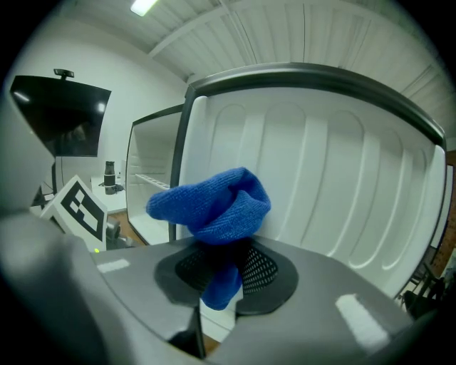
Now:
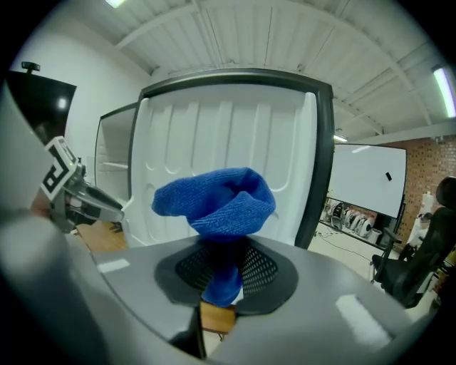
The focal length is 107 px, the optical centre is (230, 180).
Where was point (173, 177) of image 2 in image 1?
hidden
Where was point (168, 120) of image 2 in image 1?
[255, 144]
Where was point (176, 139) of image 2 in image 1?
[275, 187]
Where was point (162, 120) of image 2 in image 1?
[238, 140]
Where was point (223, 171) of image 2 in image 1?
moved
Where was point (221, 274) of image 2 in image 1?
on the gripper
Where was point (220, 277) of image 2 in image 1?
on the gripper
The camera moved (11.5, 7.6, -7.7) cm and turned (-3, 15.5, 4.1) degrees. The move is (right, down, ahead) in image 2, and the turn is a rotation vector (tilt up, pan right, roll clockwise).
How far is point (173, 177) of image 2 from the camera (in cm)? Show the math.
Same point in image 1: hidden, so can't triangulate
Estimated depth ≈ 19.1 cm
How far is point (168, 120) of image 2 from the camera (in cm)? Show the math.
Same point in image 1: (255, 144)
Lens distortion: too large to triangulate
Estimated depth ≈ 18.0 cm
